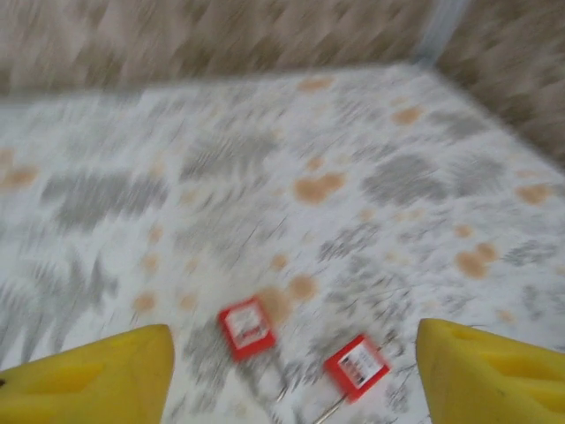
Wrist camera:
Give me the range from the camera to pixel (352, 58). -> 746 millimetres.
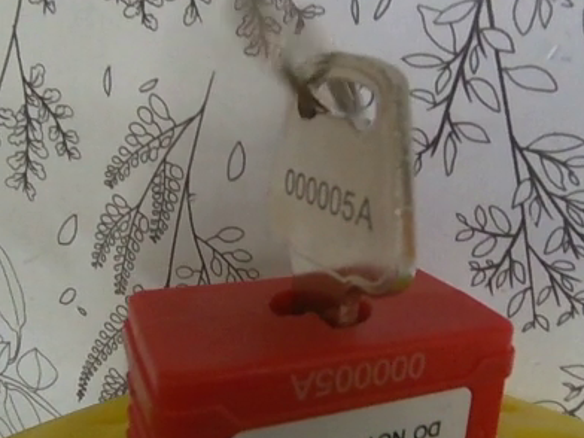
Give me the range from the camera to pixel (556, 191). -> 83 millimetres.
